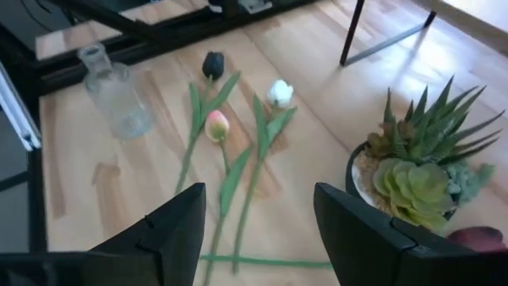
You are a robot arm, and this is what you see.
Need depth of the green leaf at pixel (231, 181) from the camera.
34 centimeters.

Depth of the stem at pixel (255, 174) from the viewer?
34 centimeters.

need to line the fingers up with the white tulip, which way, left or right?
Right.

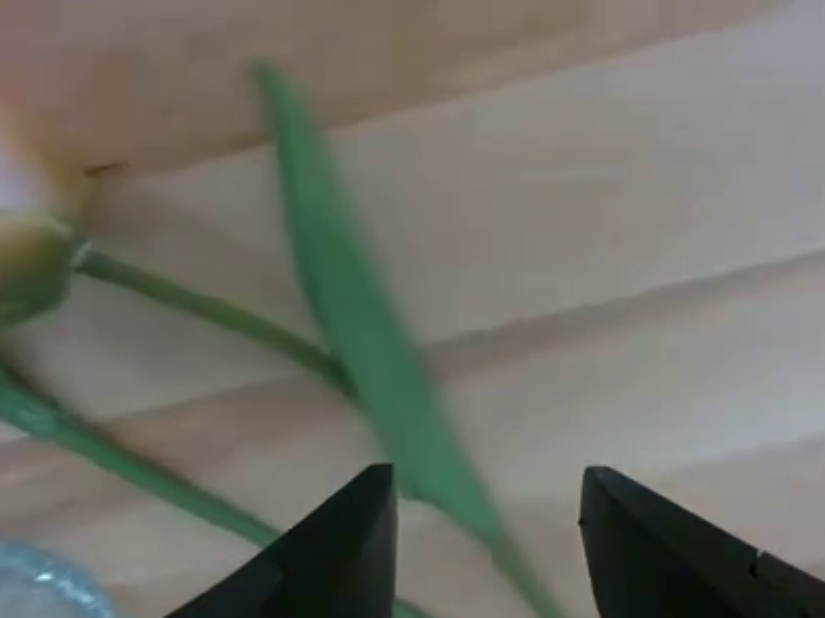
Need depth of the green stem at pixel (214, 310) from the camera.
14 centimeters.

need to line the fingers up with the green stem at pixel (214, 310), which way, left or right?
Left.

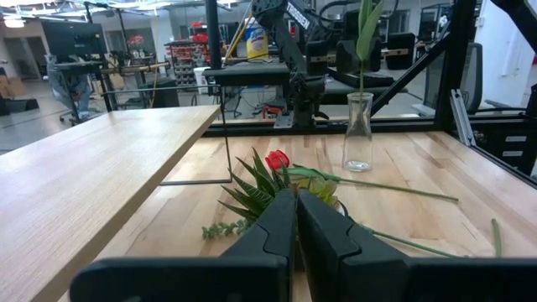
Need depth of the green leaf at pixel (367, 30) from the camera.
44 centimeters.

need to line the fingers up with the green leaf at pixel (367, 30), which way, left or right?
Right.

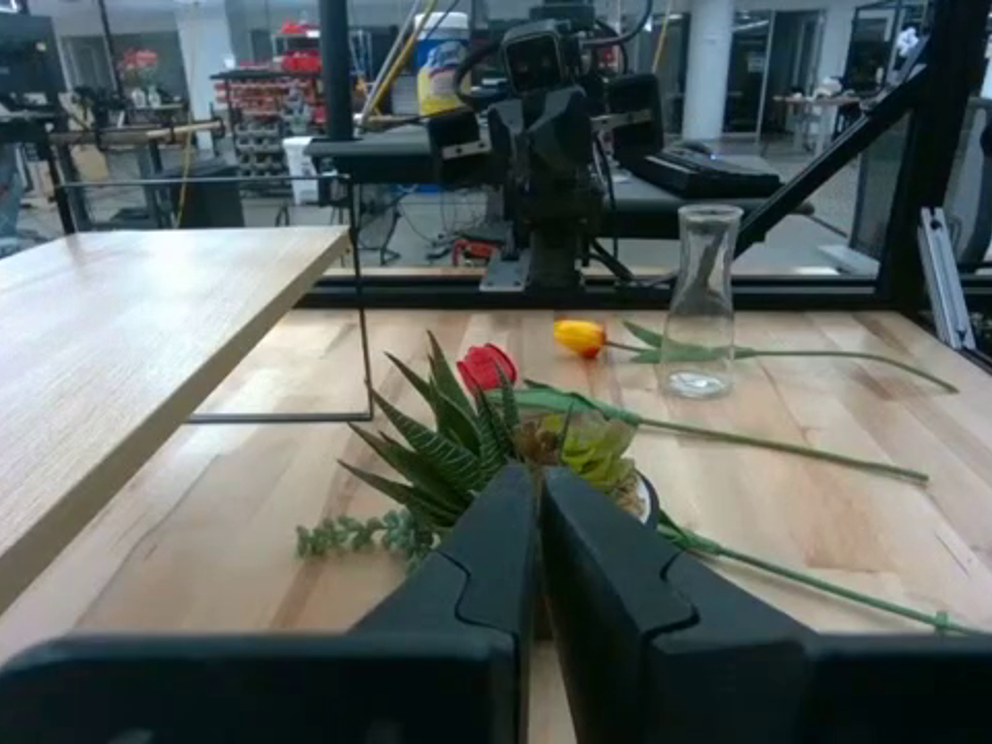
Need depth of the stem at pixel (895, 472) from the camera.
45 centimeters.

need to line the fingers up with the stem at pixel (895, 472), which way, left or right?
Right.

